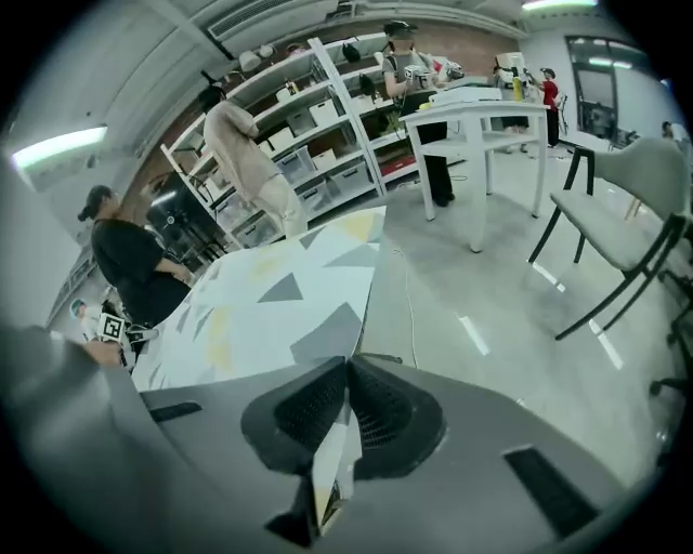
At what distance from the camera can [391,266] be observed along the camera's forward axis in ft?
3.449

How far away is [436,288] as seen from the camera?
810mm

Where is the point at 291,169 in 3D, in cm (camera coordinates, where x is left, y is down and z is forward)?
(60.8, -116.8, 152.0)

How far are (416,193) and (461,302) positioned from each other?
4.658ft

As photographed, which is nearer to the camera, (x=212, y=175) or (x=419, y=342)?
(x=419, y=342)

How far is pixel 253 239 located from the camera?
77.90 inches

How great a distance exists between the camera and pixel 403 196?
1.685m

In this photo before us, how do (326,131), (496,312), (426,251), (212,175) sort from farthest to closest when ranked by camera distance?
(326,131) > (212,175) > (426,251) > (496,312)

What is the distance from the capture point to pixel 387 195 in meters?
1.873

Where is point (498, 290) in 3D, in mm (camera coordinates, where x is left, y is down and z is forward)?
(-737, 62, 636)

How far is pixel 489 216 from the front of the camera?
96.3 cm

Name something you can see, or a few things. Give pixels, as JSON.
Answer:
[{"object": "cloth", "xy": [271, 307]}]

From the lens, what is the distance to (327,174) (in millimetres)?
1730

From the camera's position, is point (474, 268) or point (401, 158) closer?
point (474, 268)

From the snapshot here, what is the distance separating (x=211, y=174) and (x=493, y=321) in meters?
2.674

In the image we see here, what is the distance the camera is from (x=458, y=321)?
64.9 cm

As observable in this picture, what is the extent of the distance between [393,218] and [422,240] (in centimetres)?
47.5

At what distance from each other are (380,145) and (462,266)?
165.0cm
